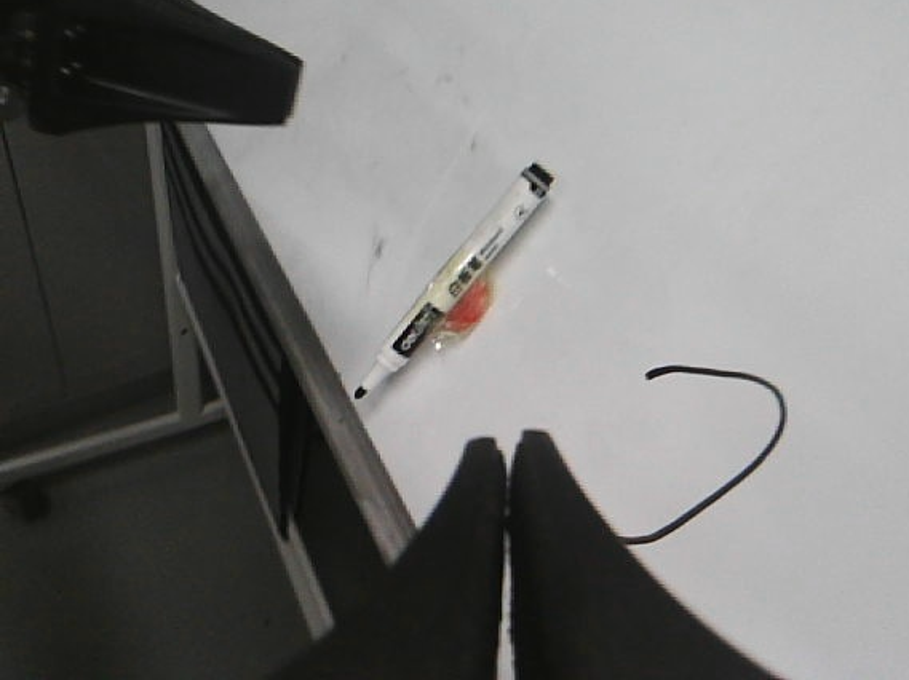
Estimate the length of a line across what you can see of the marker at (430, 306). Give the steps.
Actual span ≈ 13.7 cm
Endpoints: (355, 396), (546, 170)
Apparent span = √((546 - 355)² + (396 - 170)²) = 296 px
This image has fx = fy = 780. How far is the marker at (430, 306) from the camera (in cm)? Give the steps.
Depth = focal length · actual span / apparent span = 780 · 13.7 / 296 = 36.1 cm
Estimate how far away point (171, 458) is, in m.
1.326
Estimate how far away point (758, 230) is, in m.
0.312
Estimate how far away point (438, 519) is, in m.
0.087
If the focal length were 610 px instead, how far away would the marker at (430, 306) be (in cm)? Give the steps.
Depth = focal length · actual span / apparent span = 610 · 13.7 / 296 = 28.2 cm
